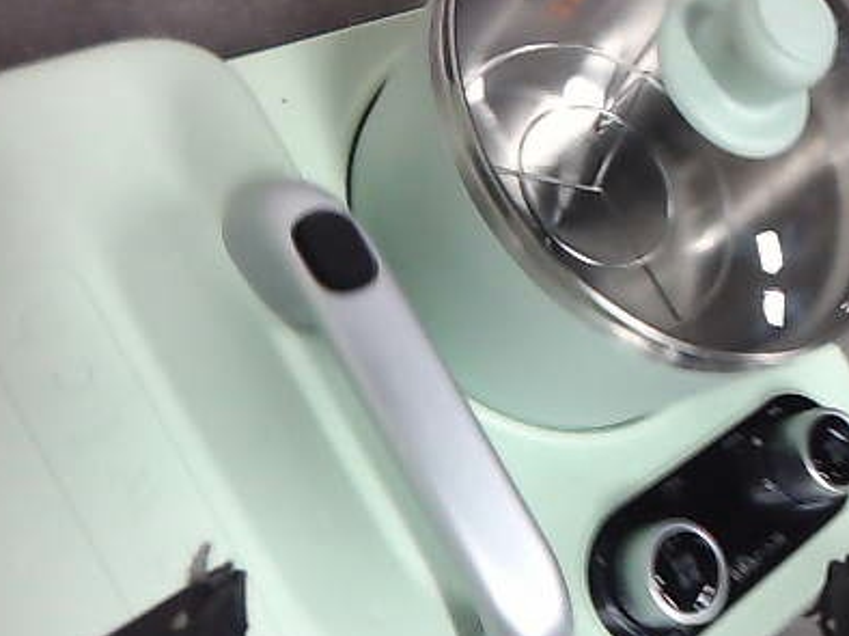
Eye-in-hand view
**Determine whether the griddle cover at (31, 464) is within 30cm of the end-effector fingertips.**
Yes.

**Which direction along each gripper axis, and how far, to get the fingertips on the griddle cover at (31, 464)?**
12.1cm left, 3.4cm down and 10.4cm forward.

